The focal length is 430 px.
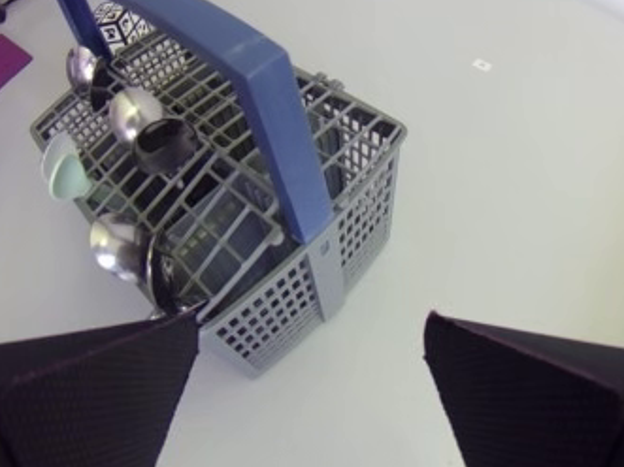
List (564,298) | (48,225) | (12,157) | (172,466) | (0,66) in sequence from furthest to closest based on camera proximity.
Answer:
(0,66) > (12,157) > (48,225) > (564,298) > (172,466)

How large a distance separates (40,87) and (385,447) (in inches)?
23.30

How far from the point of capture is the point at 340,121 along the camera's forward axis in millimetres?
220

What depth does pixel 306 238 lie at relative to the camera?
0.592 ft

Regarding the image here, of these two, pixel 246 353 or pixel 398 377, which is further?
pixel 398 377

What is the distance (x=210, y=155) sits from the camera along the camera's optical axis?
0.210 metres

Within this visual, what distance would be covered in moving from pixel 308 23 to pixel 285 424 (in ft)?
1.401

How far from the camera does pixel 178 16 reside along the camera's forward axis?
125 millimetres

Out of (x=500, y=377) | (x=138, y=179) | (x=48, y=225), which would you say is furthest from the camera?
(x=48, y=225)

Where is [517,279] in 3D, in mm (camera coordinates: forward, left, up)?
(285, -149, -35)

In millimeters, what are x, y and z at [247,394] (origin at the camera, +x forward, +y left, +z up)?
(269, 43, -107)

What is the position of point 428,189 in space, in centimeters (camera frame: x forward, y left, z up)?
(33.2, -9.3, 3.5)

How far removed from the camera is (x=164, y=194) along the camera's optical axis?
20.0cm

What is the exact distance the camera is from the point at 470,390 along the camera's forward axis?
3.29 inches

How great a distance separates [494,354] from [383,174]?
158 mm

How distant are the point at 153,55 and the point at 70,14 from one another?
0.240ft

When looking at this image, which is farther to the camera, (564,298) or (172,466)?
(564,298)

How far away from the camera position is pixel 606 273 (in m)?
0.276

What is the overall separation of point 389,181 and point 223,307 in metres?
0.118

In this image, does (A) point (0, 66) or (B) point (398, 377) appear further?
(A) point (0, 66)

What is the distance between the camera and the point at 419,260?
303 millimetres

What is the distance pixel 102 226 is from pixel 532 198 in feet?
1.012

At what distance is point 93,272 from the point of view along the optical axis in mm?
329
